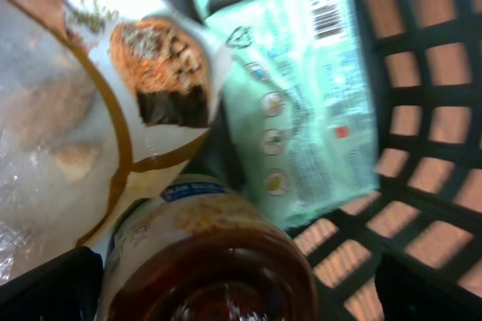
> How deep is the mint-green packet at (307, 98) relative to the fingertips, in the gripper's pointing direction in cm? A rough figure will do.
Roughly 7 centimetres
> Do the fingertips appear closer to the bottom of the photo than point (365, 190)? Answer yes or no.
Yes
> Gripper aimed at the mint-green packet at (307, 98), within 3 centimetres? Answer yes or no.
No
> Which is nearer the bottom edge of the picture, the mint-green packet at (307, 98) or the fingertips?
The fingertips
